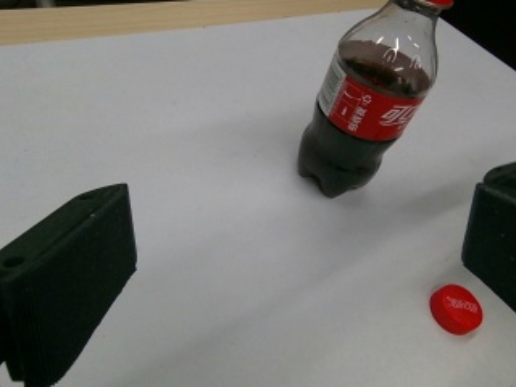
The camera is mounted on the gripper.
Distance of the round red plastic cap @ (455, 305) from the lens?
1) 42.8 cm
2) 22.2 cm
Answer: 2
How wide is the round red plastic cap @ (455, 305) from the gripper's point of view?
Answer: 3.1 cm.
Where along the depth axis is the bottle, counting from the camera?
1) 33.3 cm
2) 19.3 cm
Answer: 2
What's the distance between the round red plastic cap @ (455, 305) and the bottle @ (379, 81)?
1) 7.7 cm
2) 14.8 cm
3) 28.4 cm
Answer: 2
